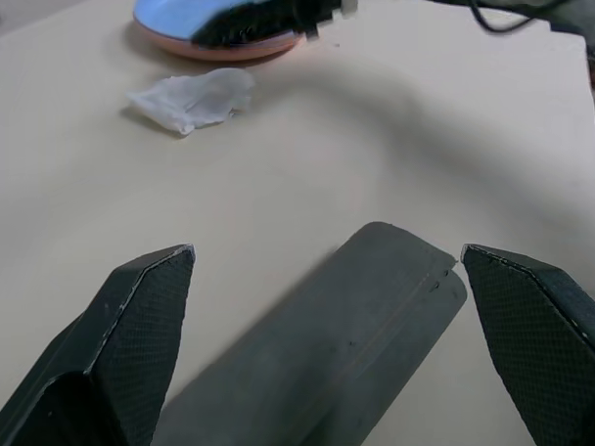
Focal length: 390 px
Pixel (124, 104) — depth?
The camera is separated from pixel (124, 104) by 0.340 metres.
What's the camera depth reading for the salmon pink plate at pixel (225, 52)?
Looking through the camera, the salmon pink plate at pixel (225, 52) is about 0.370 metres away.
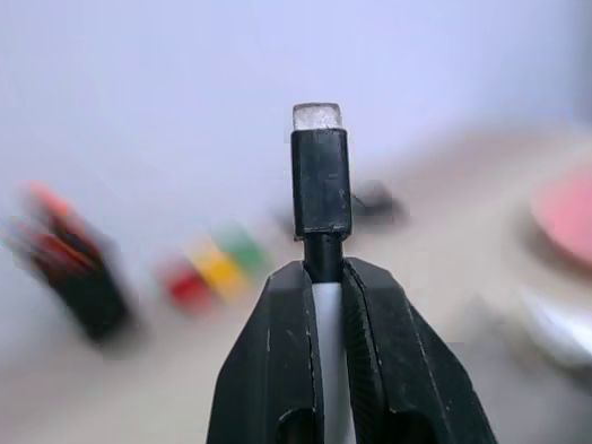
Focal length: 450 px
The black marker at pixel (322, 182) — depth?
The camera is separated from the black marker at pixel (322, 182) by 0.102 metres.
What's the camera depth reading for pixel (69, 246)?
Looking through the camera, pixel (69, 246) is about 0.469 metres away.
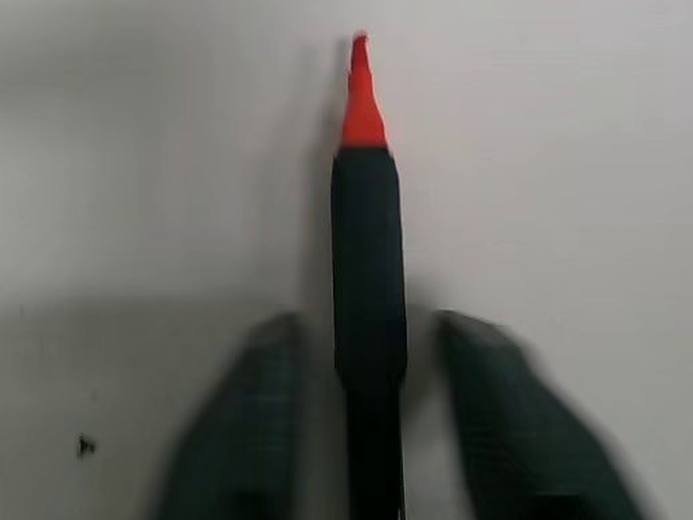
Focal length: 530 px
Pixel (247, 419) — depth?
The camera is separated from pixel (247, 419) by 0.067 metres.
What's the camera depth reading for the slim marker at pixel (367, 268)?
Looking through the camera, the slim marker at pixel (367, 268) is about 0.094 metres away.
